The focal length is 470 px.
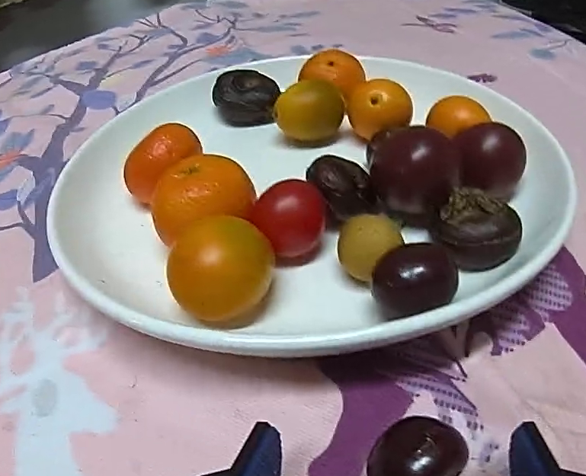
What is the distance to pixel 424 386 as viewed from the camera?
14.8 cm

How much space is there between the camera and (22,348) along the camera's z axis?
0.594 feet

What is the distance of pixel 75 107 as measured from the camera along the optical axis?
38.8cm

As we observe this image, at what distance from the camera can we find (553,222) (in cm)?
16.8

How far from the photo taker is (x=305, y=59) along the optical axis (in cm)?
32.3

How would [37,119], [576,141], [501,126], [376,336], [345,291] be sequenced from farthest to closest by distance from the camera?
[37,119]
[576,141]
[501,126]
[345,291]
[376,336]

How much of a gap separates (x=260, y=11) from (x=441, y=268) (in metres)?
0.55

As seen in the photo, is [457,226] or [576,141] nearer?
[457,226]

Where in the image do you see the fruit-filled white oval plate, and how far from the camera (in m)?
[95,241], 0.205 m

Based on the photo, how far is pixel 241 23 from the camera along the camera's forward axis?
52.9 cm

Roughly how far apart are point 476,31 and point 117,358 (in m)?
0.51

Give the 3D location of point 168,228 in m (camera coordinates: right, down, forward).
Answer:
(-0.050, -0.005, 0.185)

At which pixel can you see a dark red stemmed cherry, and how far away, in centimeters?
[417, 467], 10.8 centimeters

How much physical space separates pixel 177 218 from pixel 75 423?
0.09m

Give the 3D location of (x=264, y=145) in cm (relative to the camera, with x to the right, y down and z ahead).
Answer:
(-1.8, -5.5, 27.8)

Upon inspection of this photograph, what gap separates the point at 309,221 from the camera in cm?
18.3

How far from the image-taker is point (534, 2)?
105.2 cm

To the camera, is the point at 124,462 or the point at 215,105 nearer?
the point at 124,462

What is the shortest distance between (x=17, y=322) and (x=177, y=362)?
0.09 meters
